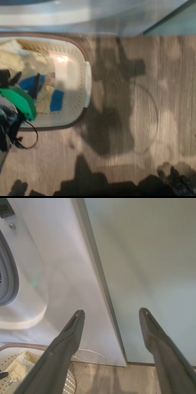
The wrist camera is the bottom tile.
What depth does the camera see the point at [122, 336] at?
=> Approx. 28.9 centimeters.
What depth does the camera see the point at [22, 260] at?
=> Approx. 23.5 centimeters.
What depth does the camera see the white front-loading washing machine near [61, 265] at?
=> Approx. 19.6 centimeters.
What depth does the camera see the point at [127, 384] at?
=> Approx. 40.9 centimeters.
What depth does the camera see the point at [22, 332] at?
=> Approx. 39.5 centimeters.
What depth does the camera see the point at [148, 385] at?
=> Approx. 38.9 centimeters.
